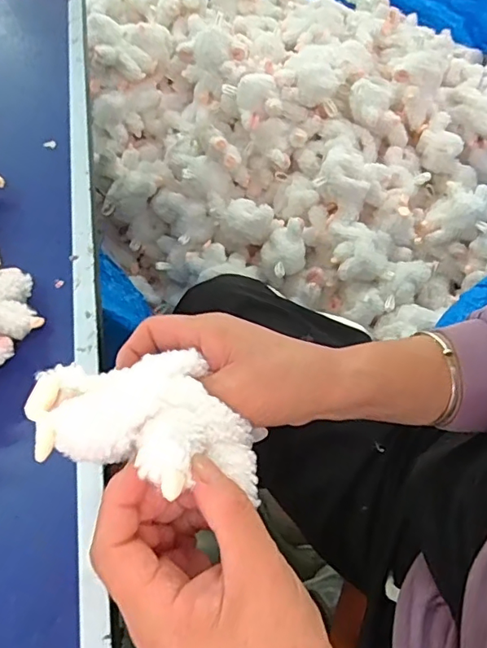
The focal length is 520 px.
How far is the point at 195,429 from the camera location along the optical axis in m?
0.259

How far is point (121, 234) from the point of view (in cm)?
102.5

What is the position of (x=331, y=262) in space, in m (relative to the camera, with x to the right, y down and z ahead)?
(0.143, -0.098, 0.824)

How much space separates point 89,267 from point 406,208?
1.697 feet

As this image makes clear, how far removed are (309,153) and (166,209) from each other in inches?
10.31

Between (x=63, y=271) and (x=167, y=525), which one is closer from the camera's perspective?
(x=167, y=525)

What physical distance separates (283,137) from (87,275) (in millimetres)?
512

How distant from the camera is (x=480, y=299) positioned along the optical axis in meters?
0.600

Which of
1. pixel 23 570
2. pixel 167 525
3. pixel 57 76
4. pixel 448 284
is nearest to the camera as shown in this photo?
pixel 167 525

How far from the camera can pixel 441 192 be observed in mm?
900

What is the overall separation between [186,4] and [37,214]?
2.098ft

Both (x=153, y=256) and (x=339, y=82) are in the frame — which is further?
(x=153, y=256)

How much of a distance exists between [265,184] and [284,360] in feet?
2.207

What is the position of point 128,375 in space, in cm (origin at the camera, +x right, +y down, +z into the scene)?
(-6.2, 2.8, 28.7)

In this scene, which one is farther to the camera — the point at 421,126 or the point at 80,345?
the point at 421,126

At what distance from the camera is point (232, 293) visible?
0.547 metres

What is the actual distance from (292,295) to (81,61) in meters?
0.434

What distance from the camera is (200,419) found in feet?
0.872

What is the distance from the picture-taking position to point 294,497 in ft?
1.666

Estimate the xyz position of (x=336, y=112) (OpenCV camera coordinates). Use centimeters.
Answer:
(15.8, -35.0, 85.7)

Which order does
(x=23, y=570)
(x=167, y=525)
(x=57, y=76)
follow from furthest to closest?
(x=57, y=76) → (x=23, y=570) → (x=167, y=525)

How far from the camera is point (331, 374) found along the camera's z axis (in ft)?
1.010

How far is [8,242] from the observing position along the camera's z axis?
51.4 centimetres
